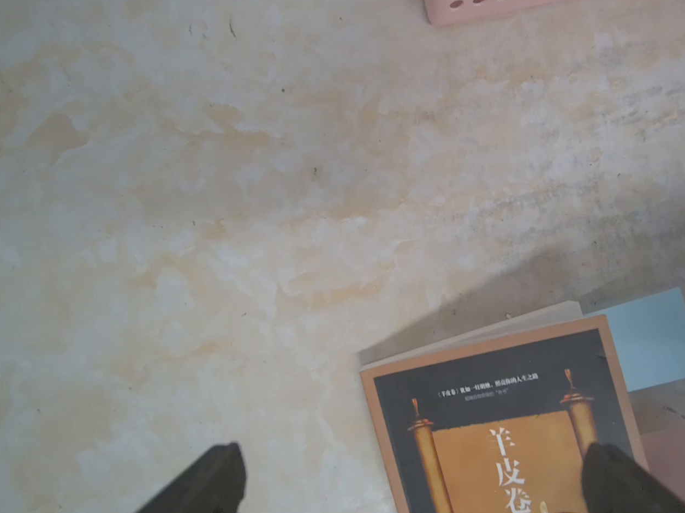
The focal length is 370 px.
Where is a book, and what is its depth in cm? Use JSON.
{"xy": [489, 406], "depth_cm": 19.9}
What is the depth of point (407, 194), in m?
0.24
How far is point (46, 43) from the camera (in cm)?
24.3
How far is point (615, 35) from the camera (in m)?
0.25
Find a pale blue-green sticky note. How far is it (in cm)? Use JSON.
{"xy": [649, 322], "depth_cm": 22.0}
